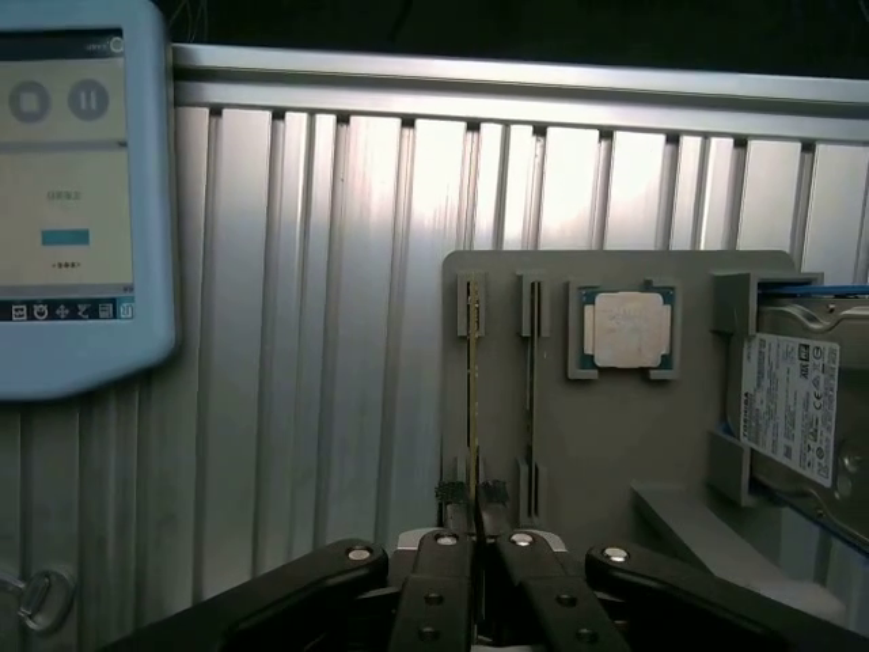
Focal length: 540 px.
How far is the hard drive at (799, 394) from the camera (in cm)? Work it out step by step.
Physical size ~ 10.5 cm
Edges: (799, 290), (799, 510)
Size in pixels = 510 - 290 = 220 px
Distance from the camera = focal length * physical size / size in pixels = 540 * 10.5 / 220 = 25.8 cm
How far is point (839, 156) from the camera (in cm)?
31.7
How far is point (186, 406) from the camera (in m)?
0.342
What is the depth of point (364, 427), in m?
0.337
